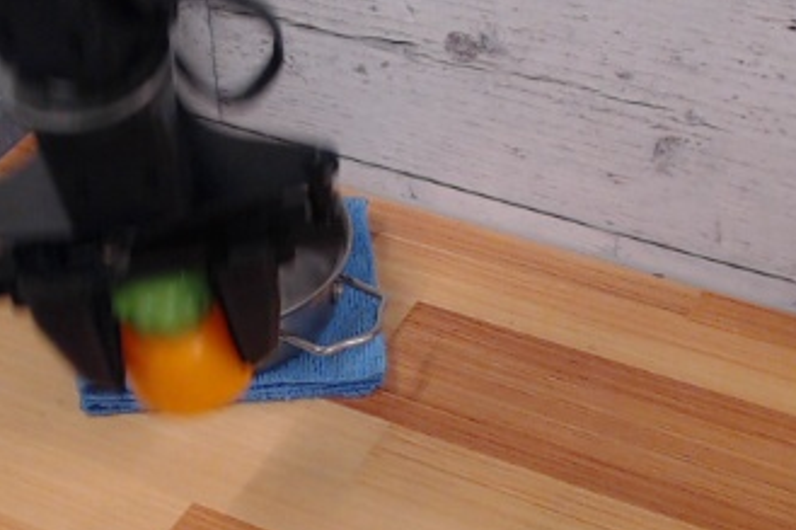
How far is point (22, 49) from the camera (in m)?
0.311
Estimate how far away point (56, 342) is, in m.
0.385
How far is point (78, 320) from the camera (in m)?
0.379
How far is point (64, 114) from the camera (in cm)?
31.5
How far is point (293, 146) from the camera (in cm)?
36.6
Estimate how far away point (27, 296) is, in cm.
36.8
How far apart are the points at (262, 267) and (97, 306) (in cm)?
5.5
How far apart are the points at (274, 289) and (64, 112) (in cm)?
8.2
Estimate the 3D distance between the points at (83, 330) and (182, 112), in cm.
6.2
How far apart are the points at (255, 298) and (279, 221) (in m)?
0.021
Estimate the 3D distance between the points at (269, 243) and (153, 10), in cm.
7.9
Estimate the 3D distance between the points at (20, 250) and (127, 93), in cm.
6.9
